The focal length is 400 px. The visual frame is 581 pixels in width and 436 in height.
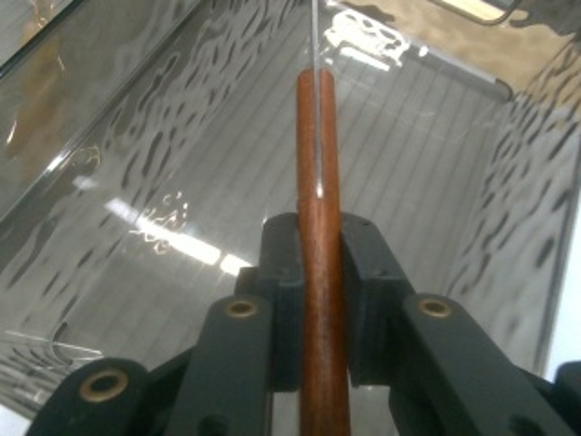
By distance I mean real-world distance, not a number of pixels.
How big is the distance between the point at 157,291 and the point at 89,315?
3.0 centimetres

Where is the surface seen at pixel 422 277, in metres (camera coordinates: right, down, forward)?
(0.065, 0.029, 0.198)

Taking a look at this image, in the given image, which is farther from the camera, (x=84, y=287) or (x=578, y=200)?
(x=84, y=287)

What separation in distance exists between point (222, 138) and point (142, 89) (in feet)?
0.155

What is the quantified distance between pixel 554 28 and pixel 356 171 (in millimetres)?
126

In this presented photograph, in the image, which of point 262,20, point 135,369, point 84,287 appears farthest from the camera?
point 262,20

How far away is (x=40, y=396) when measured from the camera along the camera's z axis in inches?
3.82

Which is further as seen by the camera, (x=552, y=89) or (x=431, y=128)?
(x=431, y=128)

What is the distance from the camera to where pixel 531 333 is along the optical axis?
120mm

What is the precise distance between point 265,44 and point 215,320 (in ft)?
0.684

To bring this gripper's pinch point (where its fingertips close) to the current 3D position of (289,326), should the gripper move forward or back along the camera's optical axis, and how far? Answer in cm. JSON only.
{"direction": "back", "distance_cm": 4.0}

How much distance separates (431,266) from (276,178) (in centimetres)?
9.0

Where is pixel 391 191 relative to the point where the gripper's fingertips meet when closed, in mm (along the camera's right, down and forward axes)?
(48, -21, 100)

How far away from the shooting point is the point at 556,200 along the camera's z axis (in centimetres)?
14.2

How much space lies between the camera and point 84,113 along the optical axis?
169 millimetres

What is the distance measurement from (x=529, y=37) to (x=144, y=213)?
0.740 ft

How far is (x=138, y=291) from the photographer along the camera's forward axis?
6.97 inches

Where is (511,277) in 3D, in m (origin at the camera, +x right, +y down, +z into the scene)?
(0.081, 0.022, 0.146)

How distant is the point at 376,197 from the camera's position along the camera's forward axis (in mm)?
211

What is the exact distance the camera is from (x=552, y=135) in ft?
0.556

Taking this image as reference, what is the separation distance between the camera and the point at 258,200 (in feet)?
0.661

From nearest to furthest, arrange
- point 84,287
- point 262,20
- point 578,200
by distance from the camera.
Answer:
point 578,200 < point 84,287 < point 262,20

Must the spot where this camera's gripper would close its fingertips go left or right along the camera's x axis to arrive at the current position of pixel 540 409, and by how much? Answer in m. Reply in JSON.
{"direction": "right", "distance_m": 0.024}

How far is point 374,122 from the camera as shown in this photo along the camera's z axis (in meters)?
0.228

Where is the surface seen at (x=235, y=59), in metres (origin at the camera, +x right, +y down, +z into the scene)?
(-0.031, -0.088, 0.217)

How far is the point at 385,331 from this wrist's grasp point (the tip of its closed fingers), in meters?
0.043
